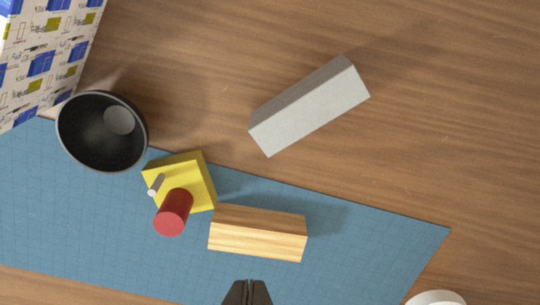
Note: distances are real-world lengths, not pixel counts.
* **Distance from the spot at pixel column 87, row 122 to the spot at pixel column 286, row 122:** 203 millimetres
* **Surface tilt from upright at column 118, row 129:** 90°
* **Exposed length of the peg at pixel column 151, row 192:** 32 millimetres
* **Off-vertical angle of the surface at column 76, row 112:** 30°
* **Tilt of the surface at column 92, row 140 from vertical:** 38°
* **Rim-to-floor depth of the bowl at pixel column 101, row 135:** 40 millimetres
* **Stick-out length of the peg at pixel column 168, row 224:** 43 millimetres
